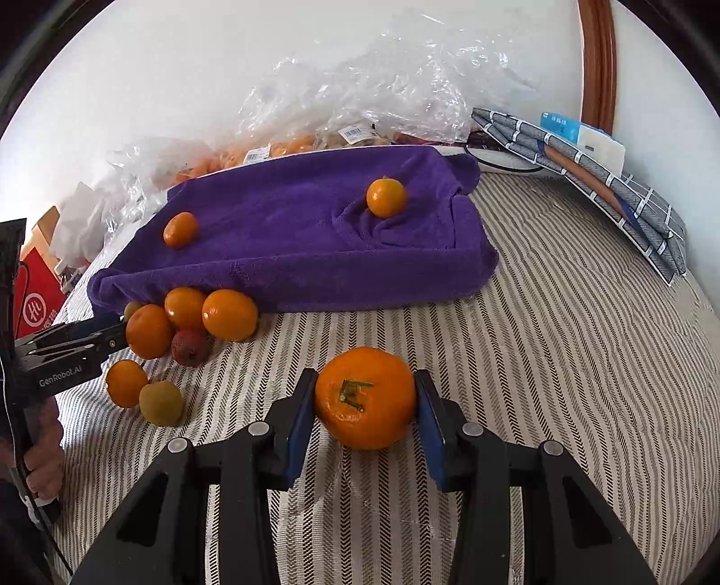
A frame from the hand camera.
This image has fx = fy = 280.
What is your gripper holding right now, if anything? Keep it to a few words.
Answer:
An orange citrus fruit
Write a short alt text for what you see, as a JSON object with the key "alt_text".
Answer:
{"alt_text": "A two-jawed gripper over a striped cloth, with several round fruits and a purple fabric-covered tray nearby."}
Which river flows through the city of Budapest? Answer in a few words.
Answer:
The Danube
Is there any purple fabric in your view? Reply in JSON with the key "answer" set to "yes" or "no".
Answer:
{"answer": "yes"}
Checking: how far is the green stem near (349, 392) from my camera right now? Use centimeters. Just the number.
Answer:
9.4
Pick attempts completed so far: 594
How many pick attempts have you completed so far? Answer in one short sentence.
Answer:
I have completed 594 pick attempts so far.
